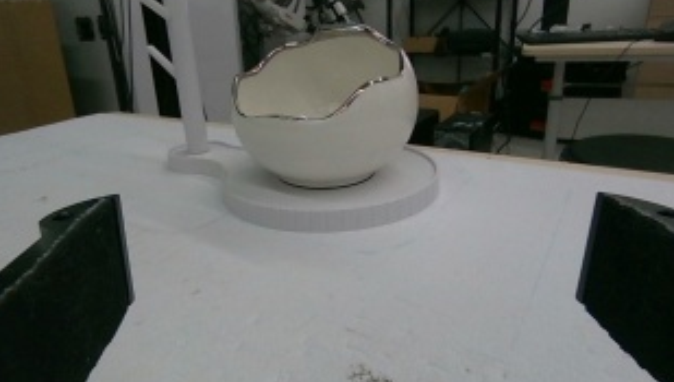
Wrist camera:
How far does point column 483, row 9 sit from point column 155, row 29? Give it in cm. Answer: About 225.9 cm
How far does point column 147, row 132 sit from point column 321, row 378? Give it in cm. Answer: About 49.4 cm
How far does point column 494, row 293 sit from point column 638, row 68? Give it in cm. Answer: About 232.9 cm
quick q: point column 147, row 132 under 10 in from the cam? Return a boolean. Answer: False
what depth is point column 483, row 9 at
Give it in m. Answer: About 2.893 m
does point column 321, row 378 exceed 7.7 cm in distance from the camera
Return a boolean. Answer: True
